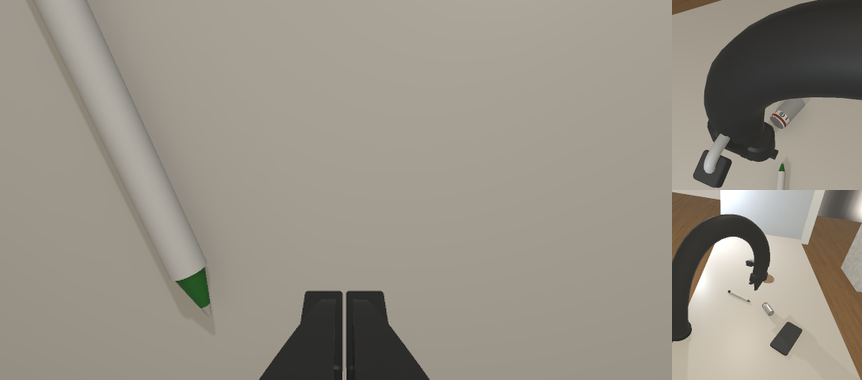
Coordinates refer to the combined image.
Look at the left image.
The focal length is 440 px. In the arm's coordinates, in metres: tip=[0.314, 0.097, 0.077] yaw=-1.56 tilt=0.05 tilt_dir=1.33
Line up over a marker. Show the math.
Marker: pixel (127, 142)
Going straight down, the gripper lands at: (349, 237)
Gap right in the picture: about -0.069 m
Gap up in the picture: about 0.037 m
Picture right, in the arm's axes = (cos(yaw), sin(yaw)) = (cos(-1.56), sin(-1.56)) = (0.011, -1.000)
Picture up, in the arm's axes = (-sin(yaw), cos(yaw)) = (1.000, 0.011)
Move = gap right * picture right + gap up * picture up = -0.069 * (0.011, -1.000) + 0.037 * (1.000, 0.011) = (0.036, 0.069) m
Goal = tip + move = (0.314, 0.097) + (0.036, 0.069) = (0.350, 0.166) m
Distance to move = sqrt(0.036^2 + 0.069^2) = 0.078 m
Lined up already (within 0.02 m)? 0.078 >= 0.02, so no
